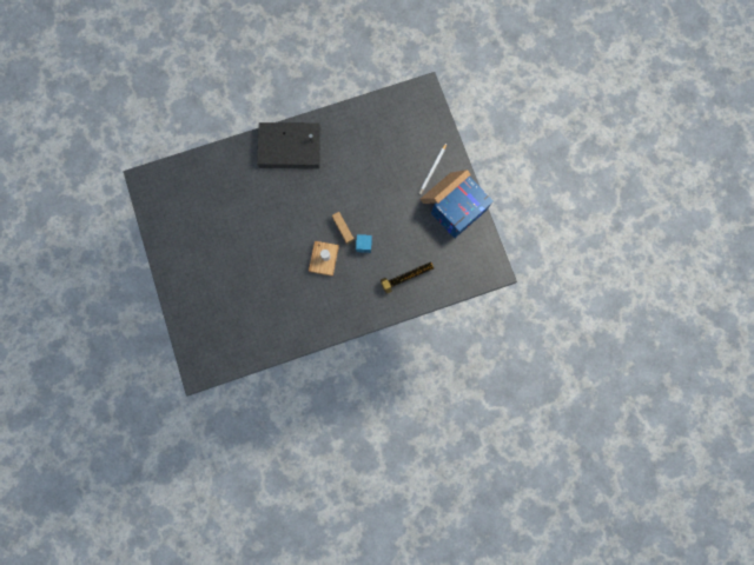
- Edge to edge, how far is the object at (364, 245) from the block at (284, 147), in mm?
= 189
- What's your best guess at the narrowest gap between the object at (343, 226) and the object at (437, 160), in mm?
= 183
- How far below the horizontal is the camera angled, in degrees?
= 81
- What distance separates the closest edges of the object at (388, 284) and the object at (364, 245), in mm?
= 67
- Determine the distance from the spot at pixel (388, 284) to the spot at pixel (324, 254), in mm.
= 153
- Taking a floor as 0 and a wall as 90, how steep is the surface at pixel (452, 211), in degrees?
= 1
